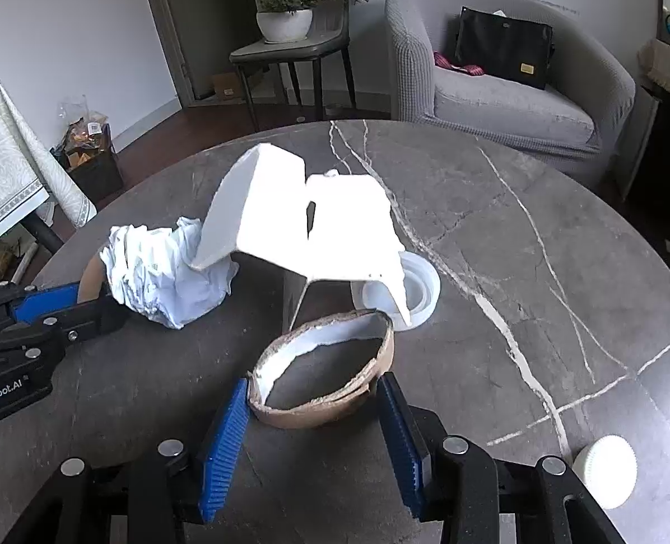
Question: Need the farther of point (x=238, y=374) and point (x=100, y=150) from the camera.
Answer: point (x=100, y=150)

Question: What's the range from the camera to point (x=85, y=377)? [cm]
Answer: 13.9 cm

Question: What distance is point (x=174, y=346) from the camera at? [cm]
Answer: 14.9 cm

